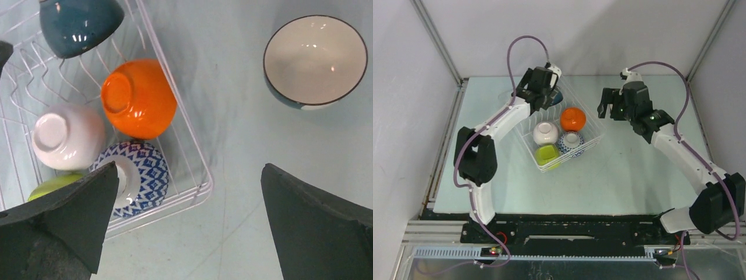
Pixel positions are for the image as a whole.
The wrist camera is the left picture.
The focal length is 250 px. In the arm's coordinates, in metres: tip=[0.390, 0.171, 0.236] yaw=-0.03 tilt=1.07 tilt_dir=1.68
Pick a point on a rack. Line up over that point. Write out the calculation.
Rack: pixel (204, 186)
Going straight down, the gripper lands at: (229, 175)
Offset right in the image ≈ -0.037 m
Offset up in the image ≈ -0.015 m
Image right, in the arm's axes = (cos(yaw), sin(yaw)) = (cos(-0.03), sin(-0.03)) = (1.000, -0.030)
Image up, in the arm's axes = (-sin(yaw), cos(yaw)) = (0.030, 1.000)
Move = offset right × image right + offset up × image up = -0.037 × (1.000, -0.030) + (-0.015) × (0.030, 1.000) = (-0.037, -0.014) m
Target = tip + move = (0.390, 0.171) + (-0.037, -0.014) = (0.353, 0.157) m
Distance to move = √((-0.037)² + (-0.014)²) = 0.040 m
Lined up to begin with (within 0.02 m)? 0.040 ≥ 0.02, so no
